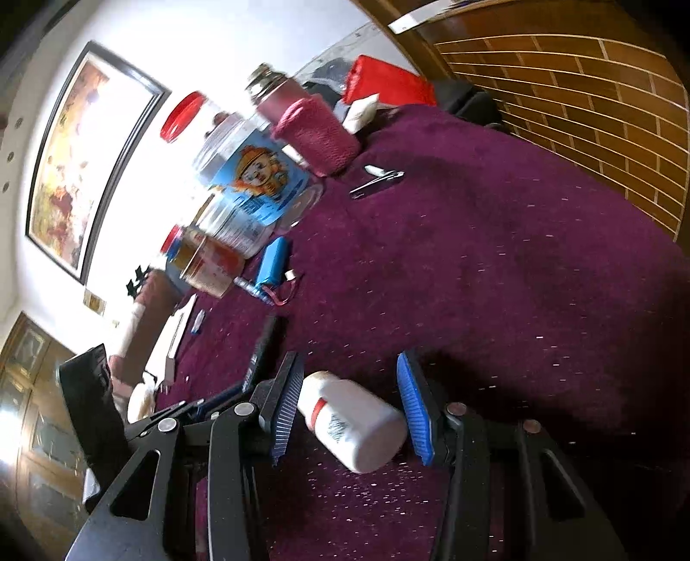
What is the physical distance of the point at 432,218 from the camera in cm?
16.9

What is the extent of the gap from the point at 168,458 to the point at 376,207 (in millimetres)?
222

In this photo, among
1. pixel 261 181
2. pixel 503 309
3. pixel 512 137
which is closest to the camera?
pixel 503 309

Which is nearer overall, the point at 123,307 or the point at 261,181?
the point at 261,181

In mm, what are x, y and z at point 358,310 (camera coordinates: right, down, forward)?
(8, 13, 176)

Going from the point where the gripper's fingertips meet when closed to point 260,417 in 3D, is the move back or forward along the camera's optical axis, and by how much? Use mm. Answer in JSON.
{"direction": "back", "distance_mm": 57}

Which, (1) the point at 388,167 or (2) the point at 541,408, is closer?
(2) the point at 541,408

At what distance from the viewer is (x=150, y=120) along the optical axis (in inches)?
39.96

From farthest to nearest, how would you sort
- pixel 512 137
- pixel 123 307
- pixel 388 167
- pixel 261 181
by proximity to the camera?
pixel 123 307 > pixel 261 181 > pixel 388 167 > pixel 512 137

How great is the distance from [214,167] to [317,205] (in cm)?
13.6

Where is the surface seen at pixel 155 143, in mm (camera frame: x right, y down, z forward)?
(-1185, -923, 1131)

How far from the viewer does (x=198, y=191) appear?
142.7cm

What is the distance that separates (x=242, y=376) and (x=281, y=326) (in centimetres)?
6.9

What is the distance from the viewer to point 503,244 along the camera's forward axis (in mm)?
120

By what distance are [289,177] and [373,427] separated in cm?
28.6

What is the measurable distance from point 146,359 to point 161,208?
3.274 feet

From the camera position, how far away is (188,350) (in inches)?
16.40

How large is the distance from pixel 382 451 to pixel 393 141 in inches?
10.39

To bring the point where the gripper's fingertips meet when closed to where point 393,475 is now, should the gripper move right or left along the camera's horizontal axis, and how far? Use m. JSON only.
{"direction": "right", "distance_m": 0.021}

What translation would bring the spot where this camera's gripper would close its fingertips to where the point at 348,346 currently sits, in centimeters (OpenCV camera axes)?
(0.0, -0.2, 3.7)

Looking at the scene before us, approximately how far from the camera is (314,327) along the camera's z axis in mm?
198

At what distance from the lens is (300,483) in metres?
0.130

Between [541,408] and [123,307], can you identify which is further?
[123,307]

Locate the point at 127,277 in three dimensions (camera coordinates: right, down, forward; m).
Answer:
(-1.823, -0.120, 1.649)

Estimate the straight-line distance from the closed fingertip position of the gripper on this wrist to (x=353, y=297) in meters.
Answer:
0.065

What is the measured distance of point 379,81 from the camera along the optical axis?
676 millimetres

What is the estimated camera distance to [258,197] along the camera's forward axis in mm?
289
